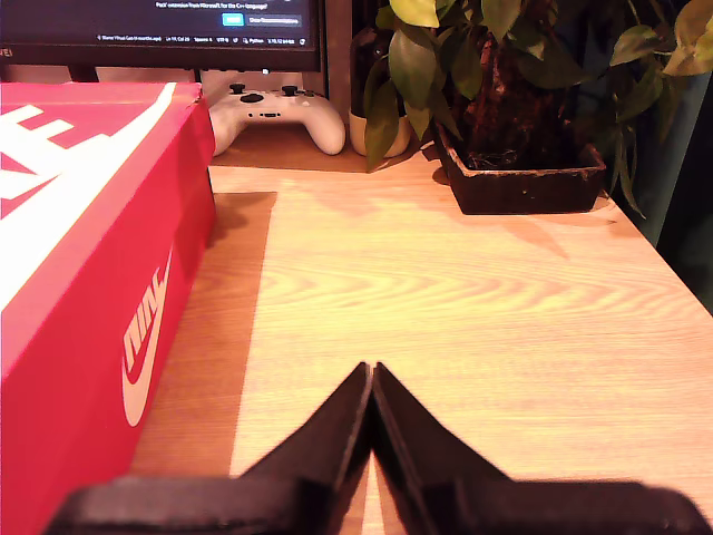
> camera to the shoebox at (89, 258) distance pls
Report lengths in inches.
8.0
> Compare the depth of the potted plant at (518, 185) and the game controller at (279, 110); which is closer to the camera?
potted plant
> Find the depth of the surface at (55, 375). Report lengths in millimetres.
176
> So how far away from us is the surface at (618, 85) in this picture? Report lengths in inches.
16.5
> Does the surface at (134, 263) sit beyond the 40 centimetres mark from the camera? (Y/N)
N
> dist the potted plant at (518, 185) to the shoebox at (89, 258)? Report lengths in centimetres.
33.4
